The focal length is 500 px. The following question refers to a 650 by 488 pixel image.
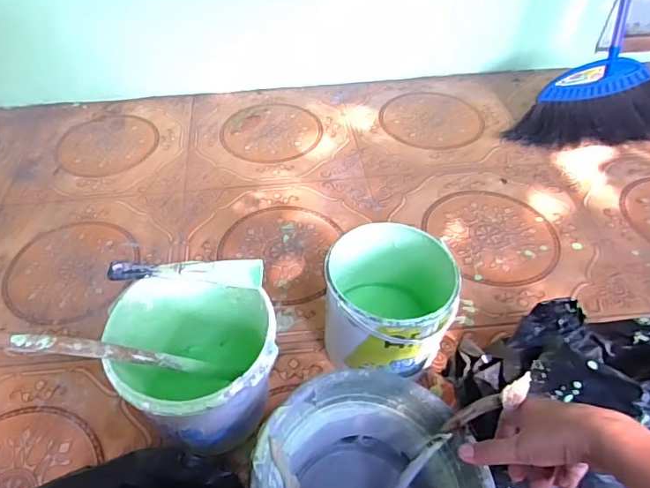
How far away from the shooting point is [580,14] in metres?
1.349

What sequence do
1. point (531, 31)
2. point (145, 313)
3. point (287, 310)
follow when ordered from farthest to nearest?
point (531, 31), point (287, 310), point (145, 313)

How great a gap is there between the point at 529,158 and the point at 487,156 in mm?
92

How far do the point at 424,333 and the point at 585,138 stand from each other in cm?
80.4

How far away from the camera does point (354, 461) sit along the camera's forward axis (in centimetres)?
70.3

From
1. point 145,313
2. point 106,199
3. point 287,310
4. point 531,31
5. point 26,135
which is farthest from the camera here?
point 531,31

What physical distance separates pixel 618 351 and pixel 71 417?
0.782 meters

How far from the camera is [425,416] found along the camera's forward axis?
0.610m

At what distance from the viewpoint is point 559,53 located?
142.3 cm

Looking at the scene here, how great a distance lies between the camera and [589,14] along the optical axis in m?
1.357

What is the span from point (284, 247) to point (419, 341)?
36.2 centimetres

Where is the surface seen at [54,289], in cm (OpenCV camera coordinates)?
(-49.8, 8.2, 88.1)

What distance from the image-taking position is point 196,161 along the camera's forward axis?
1.140 metres

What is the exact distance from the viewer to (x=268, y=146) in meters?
1.177

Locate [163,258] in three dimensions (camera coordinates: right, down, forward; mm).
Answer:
(-314, 27, 947)

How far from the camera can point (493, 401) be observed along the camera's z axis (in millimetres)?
528

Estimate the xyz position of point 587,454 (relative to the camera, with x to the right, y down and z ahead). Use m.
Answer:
(0.214, 0.173, 0.442)

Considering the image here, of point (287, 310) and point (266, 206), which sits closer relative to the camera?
point (287, 310)

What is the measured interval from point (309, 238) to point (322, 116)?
16.90 inches

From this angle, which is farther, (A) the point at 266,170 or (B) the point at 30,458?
(A) the point at 266,170

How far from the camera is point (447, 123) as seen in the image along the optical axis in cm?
125.6

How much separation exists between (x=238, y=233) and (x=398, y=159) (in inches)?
16.52
